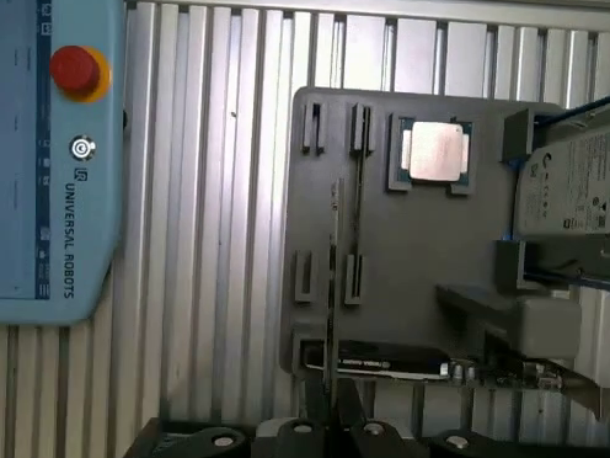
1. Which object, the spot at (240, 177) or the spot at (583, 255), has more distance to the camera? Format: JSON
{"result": "spot at (240, 177)"}
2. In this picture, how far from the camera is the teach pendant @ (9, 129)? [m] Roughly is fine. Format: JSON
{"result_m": 0.33}
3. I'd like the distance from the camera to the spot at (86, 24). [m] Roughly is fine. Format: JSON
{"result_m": 0.32}
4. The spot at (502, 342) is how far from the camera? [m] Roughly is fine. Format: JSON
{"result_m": 0.36}
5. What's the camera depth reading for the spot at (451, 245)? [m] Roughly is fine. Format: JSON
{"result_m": 0.37}
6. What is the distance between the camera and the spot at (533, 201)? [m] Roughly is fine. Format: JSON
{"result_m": 0.34}
